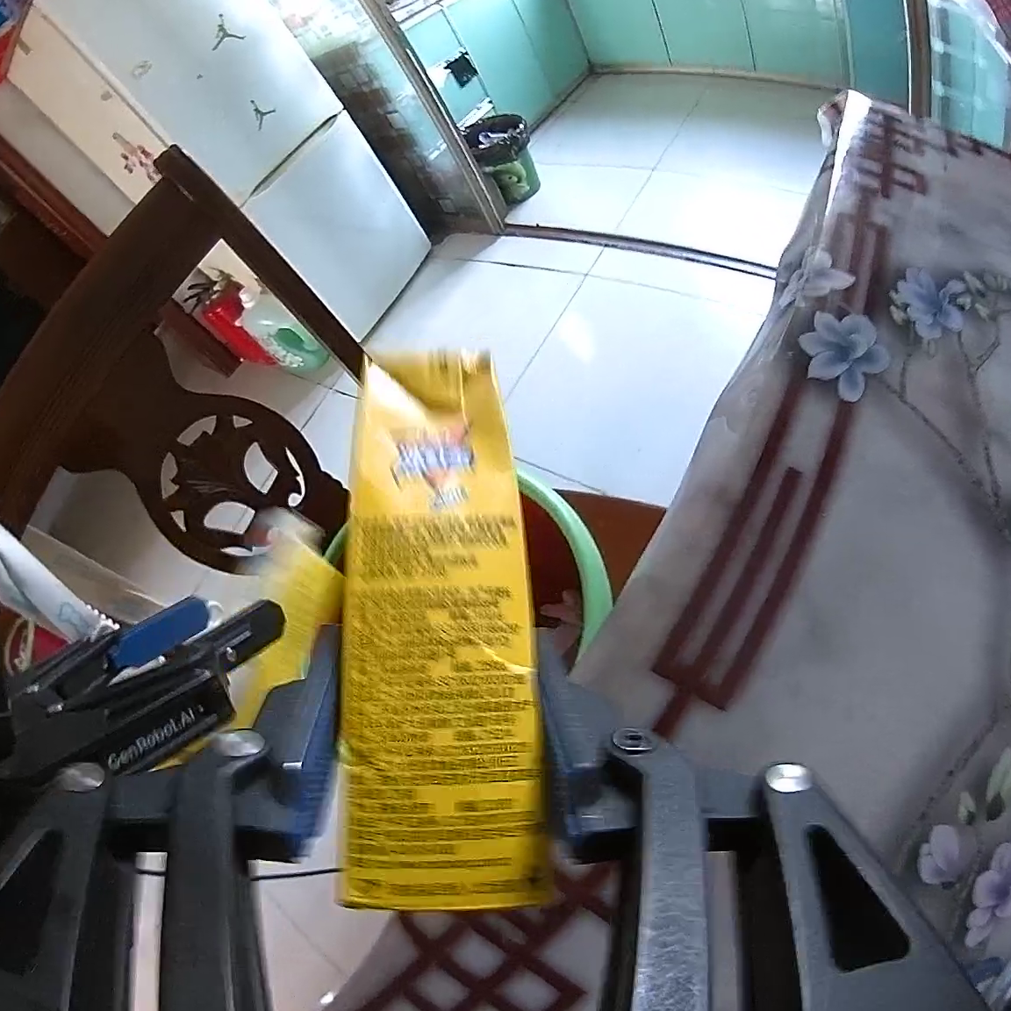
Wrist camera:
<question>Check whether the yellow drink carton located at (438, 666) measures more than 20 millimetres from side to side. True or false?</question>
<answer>true</answer>
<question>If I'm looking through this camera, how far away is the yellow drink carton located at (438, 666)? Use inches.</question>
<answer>3.8 inches</answer>
